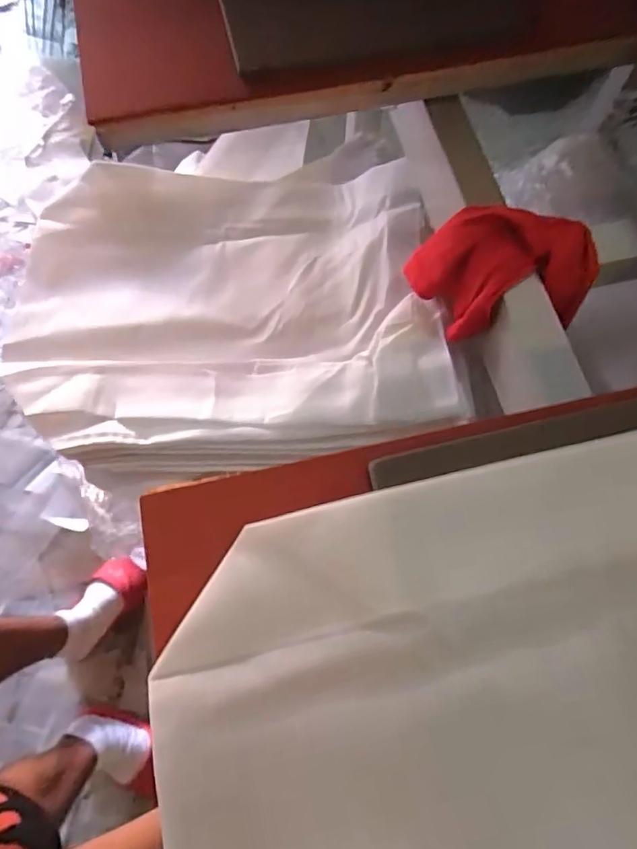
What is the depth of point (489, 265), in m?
0.42
